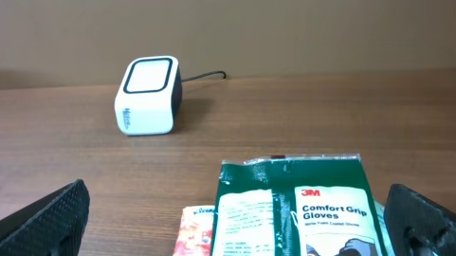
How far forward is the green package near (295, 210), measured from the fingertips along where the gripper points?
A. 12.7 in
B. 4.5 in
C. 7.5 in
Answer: B. 4.5 in
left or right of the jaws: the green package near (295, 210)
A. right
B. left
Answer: A. right
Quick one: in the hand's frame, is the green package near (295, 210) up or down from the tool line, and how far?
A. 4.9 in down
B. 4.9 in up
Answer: A. 4.9 in down
